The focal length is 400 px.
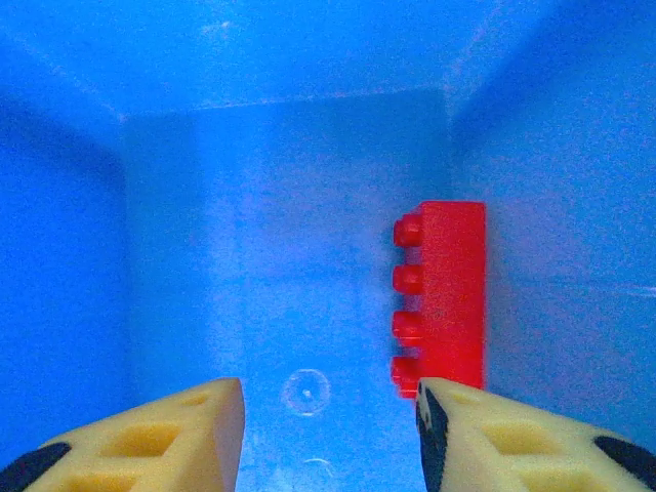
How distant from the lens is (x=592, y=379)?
81 millimetres

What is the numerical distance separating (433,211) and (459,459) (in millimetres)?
71

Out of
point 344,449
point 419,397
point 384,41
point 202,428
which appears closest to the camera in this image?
point 202,428

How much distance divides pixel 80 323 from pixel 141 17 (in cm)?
9.0

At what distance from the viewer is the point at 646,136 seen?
0.212 feet

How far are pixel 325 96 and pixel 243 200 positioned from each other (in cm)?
5.0

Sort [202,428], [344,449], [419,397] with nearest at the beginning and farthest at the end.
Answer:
[202,428] → [419,397] → [344,449]

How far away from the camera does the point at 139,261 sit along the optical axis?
0.150 meters

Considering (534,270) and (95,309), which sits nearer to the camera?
(534,270)

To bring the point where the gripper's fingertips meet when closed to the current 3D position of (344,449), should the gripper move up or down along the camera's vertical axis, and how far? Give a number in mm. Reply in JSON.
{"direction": "down", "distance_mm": 39}

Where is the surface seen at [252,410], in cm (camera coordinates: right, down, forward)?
(-2.6, 6.0, 14.8)

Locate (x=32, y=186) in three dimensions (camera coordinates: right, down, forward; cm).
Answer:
(-8.0, -1.7, 10.9)

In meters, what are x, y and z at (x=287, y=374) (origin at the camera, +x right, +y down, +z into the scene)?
(-0.013, 0.047, 0.148)

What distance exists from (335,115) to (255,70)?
34 millimetres

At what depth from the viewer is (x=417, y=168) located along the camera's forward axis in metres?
0.149

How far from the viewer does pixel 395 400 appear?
0.147 m

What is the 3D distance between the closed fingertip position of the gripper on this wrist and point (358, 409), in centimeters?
6.1

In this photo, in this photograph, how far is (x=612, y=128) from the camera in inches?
2.81

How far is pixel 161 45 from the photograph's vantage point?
115mm

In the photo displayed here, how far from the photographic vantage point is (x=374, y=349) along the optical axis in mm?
148

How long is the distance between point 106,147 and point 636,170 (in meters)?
0.153

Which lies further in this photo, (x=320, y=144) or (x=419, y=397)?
(x=320, y=144)

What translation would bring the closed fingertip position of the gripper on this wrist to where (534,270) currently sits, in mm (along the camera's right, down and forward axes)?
(50, -30, 5)

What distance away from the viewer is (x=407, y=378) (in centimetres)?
12.6

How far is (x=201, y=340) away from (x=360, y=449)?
2.79 inches

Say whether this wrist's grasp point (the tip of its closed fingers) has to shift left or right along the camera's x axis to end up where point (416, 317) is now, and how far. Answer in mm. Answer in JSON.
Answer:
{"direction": "right", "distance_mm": 27}

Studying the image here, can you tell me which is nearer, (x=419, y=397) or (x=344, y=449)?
(x=419, y=397)
